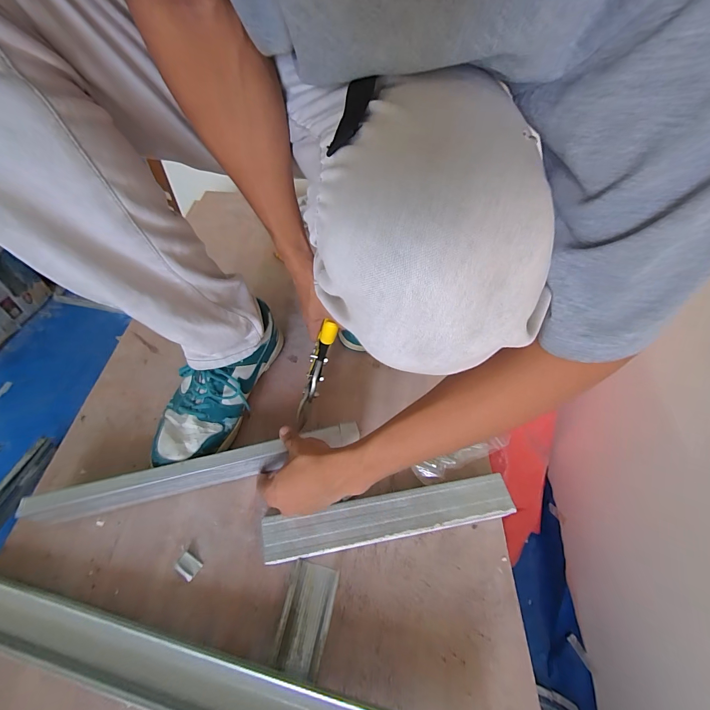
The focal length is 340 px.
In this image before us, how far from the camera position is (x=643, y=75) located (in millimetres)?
145

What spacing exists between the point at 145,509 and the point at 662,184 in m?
0.557

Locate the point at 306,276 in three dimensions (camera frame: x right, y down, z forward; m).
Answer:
(-0.064, -0.103, 0.443)

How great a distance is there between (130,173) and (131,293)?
102 millimetres

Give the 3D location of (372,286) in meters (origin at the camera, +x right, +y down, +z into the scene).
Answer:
(0.008, -0.030, 0.146)

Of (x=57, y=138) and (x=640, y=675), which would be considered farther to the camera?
(x=640, y=675)

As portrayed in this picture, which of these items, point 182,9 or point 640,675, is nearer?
point 182,9

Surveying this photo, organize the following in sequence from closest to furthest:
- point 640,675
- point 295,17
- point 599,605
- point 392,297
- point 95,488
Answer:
point 392,297 → point 295,17 → point 95,488 → point 640,675 → point 599,605

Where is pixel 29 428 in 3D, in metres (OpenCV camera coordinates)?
(-1.180, 0.266, 1.220)

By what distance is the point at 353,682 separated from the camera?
33.5 centimetres

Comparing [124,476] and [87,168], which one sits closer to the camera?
[87,168]

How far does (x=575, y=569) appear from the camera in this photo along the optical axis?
87.7 cm

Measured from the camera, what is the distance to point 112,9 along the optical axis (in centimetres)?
23.8

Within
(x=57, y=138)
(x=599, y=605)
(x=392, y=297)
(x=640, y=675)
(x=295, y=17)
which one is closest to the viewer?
(x=392, y=297)

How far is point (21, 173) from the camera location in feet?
0.742

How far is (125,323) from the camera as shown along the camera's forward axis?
1.502m

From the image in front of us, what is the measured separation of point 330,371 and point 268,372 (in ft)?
0.337

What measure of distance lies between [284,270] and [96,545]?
20.99 inches

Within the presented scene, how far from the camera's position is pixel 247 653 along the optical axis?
0.346 m

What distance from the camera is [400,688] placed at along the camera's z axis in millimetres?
333

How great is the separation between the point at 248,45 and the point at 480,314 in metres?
0.285

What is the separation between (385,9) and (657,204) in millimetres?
164

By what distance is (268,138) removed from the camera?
1.016ft
